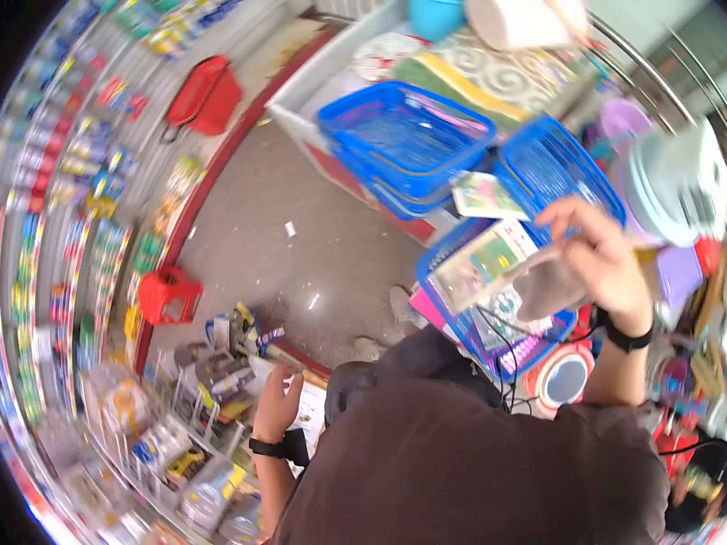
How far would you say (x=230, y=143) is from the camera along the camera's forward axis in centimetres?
157.1

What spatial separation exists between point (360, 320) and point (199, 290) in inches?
43.78

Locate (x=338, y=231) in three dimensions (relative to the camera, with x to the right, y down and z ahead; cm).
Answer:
(-14.1, -23.0, 155.0)

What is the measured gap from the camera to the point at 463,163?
550mm

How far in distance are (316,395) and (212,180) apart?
148.5 cm

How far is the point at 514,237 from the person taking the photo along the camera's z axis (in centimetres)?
53.9

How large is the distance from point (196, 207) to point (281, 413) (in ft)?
5.566

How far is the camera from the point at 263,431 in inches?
15.00

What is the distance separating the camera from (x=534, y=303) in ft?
1.074

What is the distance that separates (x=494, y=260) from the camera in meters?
0.550

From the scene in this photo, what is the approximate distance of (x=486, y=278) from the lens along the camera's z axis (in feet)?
1.825

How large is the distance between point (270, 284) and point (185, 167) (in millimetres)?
936

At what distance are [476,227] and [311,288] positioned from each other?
1.108m

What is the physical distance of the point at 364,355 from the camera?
58.21 inches

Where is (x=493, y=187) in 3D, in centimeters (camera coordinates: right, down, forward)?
(27.6, -18.7, 54.0)

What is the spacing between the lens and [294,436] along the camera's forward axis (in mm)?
1274

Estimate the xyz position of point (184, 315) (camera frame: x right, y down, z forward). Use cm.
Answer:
(-126.8, 28.6, 166.2)
